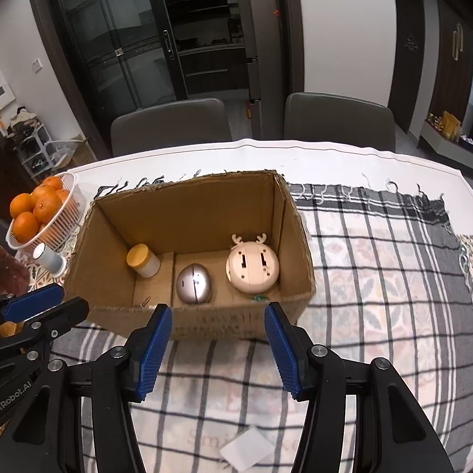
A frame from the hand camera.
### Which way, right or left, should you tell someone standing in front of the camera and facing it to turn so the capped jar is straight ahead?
right

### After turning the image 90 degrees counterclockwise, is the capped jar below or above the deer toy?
below

